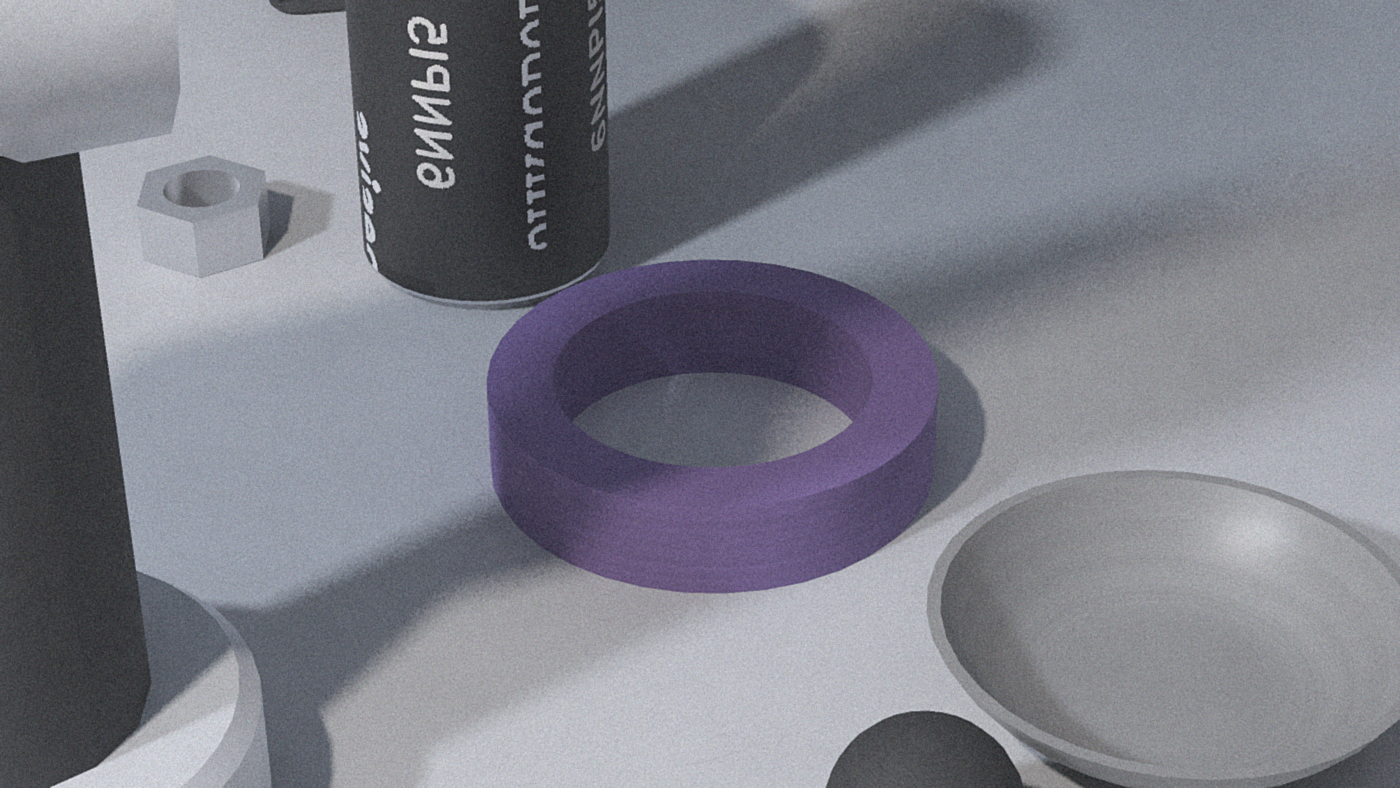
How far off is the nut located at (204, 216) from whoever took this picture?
76.3 cm
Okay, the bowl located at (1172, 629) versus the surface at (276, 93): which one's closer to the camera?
the bowl located at (1172, 629)
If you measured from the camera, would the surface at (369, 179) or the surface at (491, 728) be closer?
the surface at (491, 728)
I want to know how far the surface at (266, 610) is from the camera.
65.1 cm
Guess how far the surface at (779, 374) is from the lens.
72.7 cm
